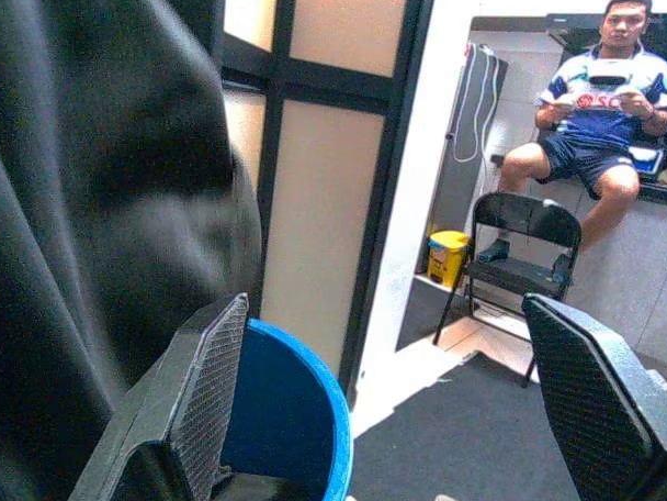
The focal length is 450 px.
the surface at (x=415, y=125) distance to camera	107.7 centimetres
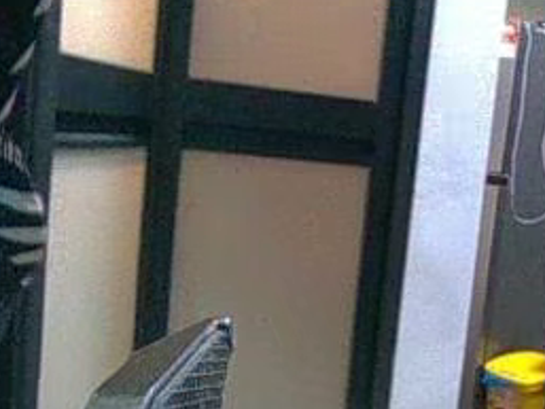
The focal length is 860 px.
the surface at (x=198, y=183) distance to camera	99.7 centimetres
